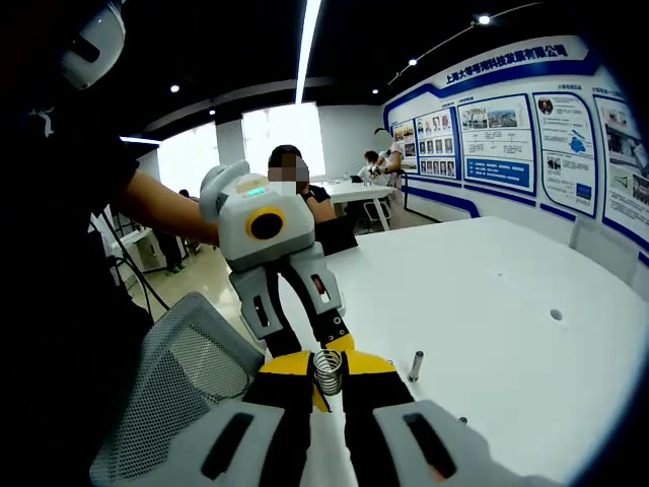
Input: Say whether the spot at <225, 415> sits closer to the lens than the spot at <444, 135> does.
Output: yes
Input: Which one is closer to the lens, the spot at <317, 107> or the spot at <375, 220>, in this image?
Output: the spot at <375, 220>
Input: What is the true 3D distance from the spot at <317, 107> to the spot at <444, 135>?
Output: 3.0 meters
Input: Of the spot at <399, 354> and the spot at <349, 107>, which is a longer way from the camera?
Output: the spot at <349, 107>
